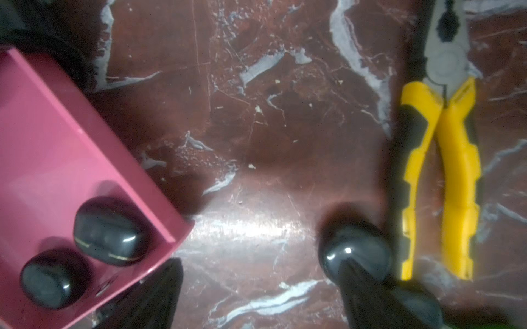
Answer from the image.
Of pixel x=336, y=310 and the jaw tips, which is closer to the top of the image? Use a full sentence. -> The jaw tips are nearer the top of the image than pixel x=336, y=310.
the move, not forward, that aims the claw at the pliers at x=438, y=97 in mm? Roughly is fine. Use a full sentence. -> Pointing the fingers straight at the pliers at x=438, y=97 calls for a shift of 102 mm to the right and 71 mm up.
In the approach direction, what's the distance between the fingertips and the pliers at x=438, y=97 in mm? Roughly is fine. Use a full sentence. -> The axial distance from the jaws to the pliers at x=438, y=97 is 49 mm.
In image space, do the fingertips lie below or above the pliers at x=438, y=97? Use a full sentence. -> In the image, the fingertips are below the pliers at x=438, y=97.
